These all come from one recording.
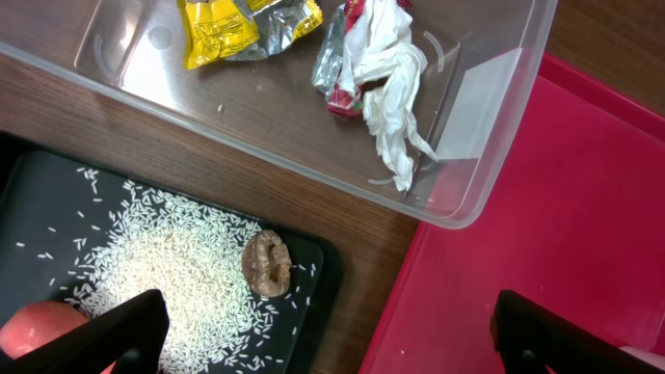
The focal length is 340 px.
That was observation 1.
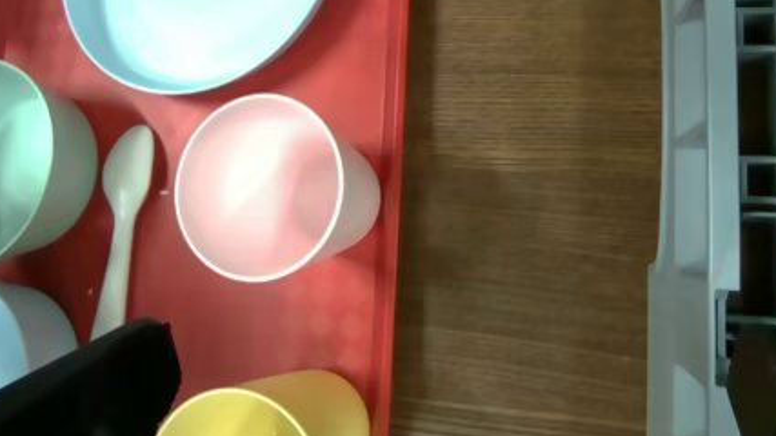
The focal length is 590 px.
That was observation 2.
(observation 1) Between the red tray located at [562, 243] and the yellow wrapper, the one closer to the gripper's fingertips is the yellow wrapper.
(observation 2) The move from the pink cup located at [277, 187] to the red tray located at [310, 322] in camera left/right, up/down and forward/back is 0.017 m right, 0.072 m down and 0.002 m forward.
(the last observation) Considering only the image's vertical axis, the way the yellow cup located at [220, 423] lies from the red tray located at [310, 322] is down.
